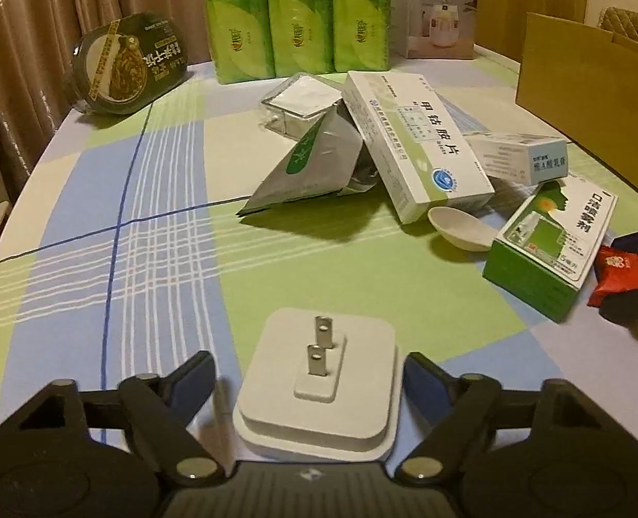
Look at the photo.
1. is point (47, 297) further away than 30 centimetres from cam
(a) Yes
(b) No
(b) No
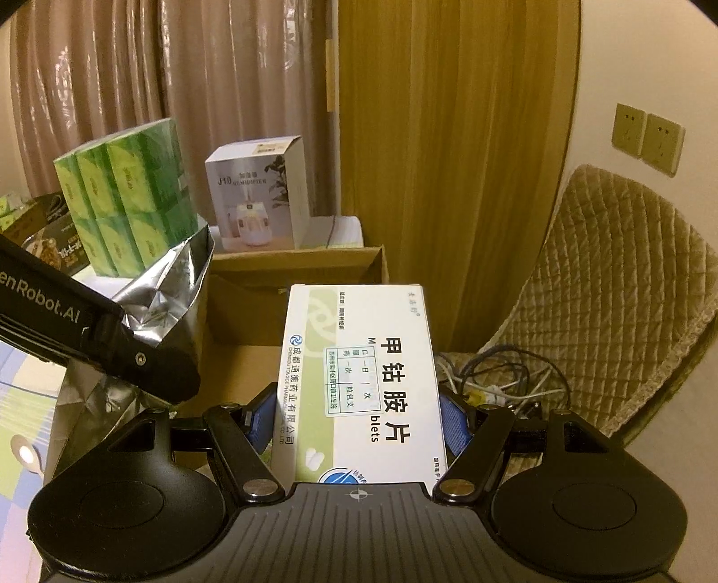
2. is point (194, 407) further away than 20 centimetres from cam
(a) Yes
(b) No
(a) Yes
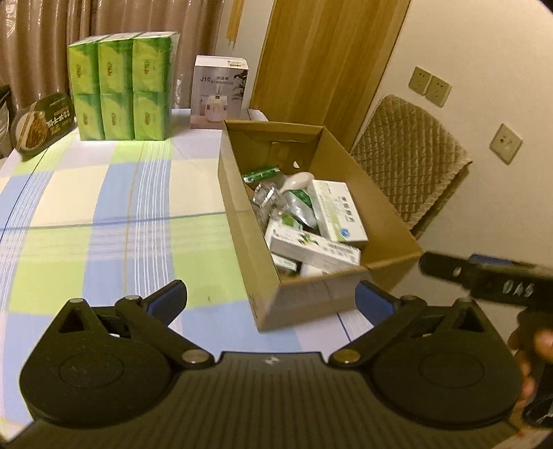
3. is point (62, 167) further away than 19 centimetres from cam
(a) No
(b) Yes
(b) Yes
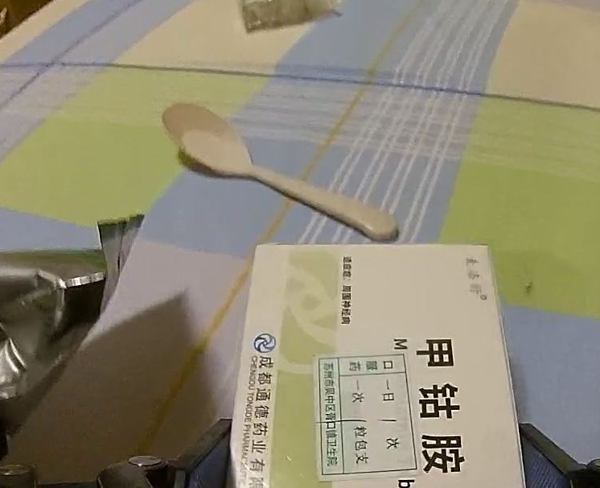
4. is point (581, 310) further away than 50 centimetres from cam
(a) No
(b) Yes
(a) No
